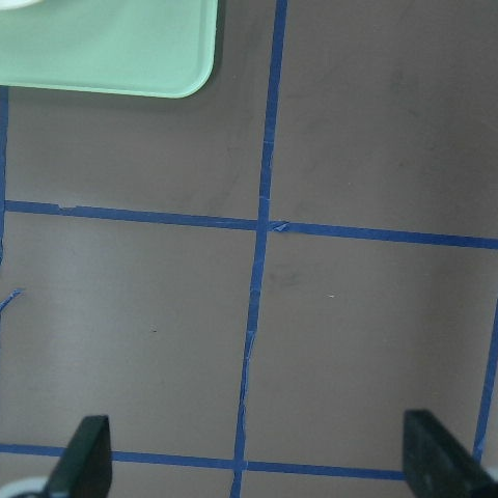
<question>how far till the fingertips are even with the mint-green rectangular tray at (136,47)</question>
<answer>0.29 m</answer>
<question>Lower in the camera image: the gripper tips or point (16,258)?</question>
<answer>the gripper tips</answer>
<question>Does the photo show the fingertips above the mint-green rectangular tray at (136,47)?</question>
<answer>no</answer>
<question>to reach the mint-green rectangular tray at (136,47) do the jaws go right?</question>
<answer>no</answer>
